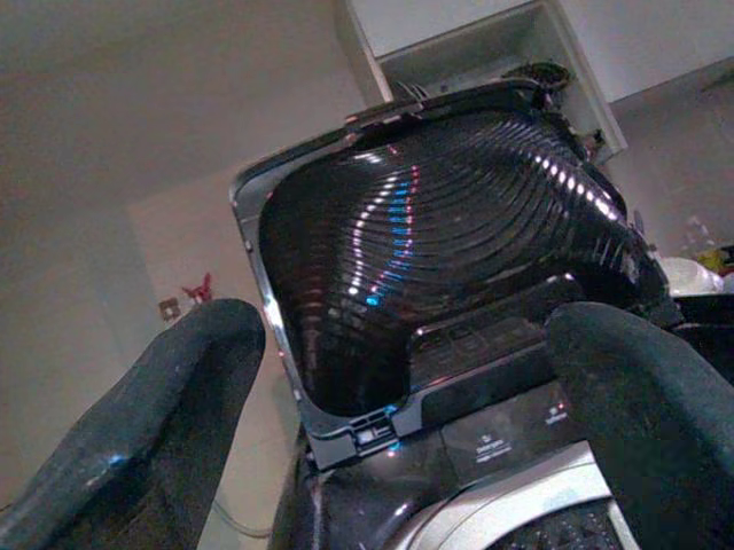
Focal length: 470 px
When point <84, 425> and point <358, 189> are compared by camera distance, the farther is point <358, 189>.
From the viewpoint of this photo, point <543, 307> is fifty-eight centimetres away.
The range from the camera to point <486, 353> is fifty-nine centimetres.
Between point <358, 189> and point <489, 284>, the distance is twenty-one centimetres.
The distance from the camera to point <391, 480> comes out to fifty-five centimetres.
Along the camera's viewing axis, point <489, 284> is fifty-seven centimetres out.
Measured from the camera, point <567, 253> is fifty-seven centimetres away.
The distance of point <543, 307> from point <567, 253> is about seven centimetres.
